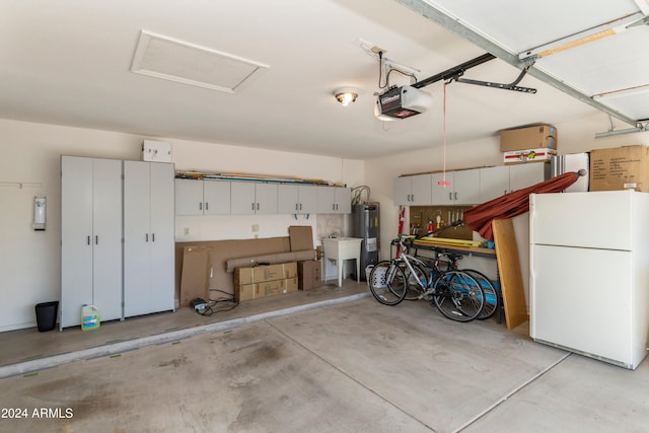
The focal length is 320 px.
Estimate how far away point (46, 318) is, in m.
3.84
